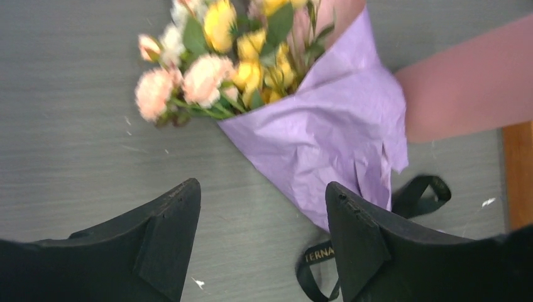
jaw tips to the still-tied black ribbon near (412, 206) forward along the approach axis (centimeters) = 12.1
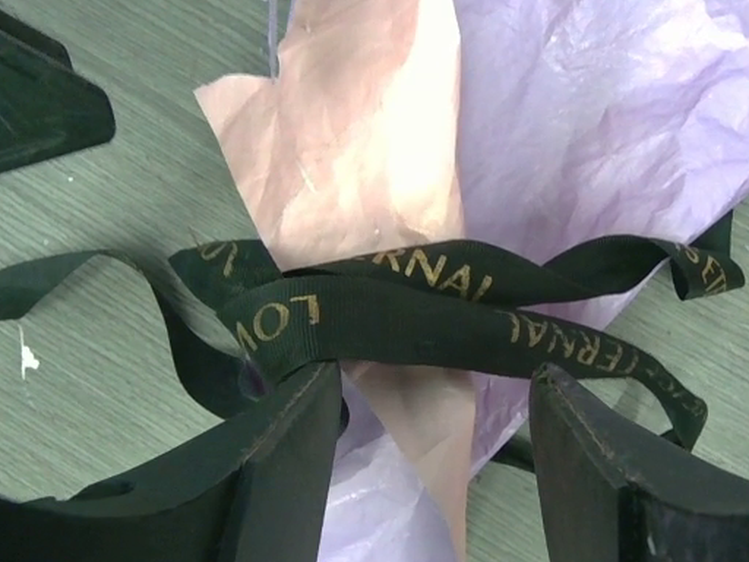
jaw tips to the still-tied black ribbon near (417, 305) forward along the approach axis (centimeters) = 1.7
